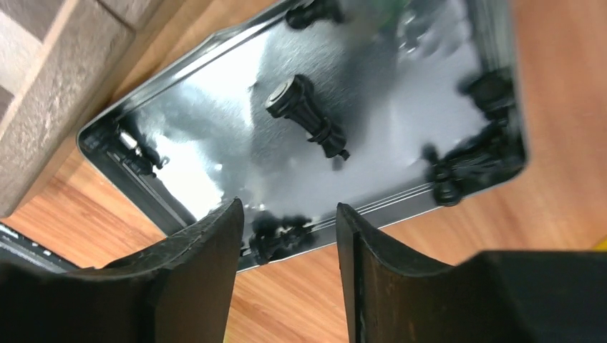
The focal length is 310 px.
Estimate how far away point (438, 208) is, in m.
0.175
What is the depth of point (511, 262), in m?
0.034
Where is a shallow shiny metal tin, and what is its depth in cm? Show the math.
Position in the image: (389, 73)
Endpoints: (115, 184), (514, 54)
Size in the image = √((514 - 115)² + (184 - 54)²) = 420 px
True size ≈ 19.5 cm
Depth = focal length · true size / size in the image = 310 · 19.5 / 420 = 14.4 cm
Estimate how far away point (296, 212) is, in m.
0.183
